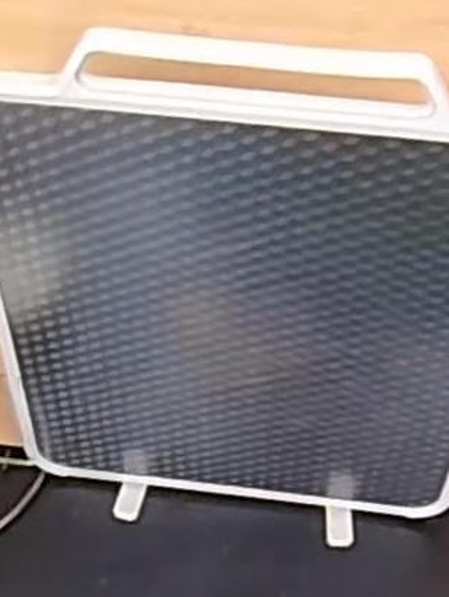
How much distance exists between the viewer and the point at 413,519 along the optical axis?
2.266ft

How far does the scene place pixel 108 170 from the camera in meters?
0.47

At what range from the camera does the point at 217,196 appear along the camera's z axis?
0.48 meters

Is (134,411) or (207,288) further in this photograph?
(134,411)

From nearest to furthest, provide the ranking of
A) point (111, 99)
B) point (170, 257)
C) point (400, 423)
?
1. point (111, 99)
2. point (170, 257)
3. point (400, 423)

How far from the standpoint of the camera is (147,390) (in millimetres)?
627

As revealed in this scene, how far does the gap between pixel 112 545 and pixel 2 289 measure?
0.22 m

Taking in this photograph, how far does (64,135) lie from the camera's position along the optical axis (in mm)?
455

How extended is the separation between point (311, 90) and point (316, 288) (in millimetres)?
131

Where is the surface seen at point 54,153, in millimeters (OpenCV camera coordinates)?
(-80, -68, 465)

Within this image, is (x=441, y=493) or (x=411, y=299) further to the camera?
(x=441, y=493)

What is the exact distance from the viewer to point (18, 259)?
20.96 inches

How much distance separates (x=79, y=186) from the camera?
48.1cm

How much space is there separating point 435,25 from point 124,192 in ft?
0.57

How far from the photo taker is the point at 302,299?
1.733 ft

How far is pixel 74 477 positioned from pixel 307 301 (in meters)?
0.27

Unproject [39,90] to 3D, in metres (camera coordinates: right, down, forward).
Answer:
(-0.082, -0.092, 0.437)

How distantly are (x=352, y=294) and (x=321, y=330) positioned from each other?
0.04m

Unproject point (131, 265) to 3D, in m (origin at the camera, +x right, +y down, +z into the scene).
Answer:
(-0.049, -0.018, 0.525)

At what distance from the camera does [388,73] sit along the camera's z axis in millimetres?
409

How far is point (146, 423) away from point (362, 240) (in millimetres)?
230

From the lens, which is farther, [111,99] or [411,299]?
[411,299]

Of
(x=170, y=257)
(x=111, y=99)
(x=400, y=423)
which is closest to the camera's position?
(x=111, y=99)
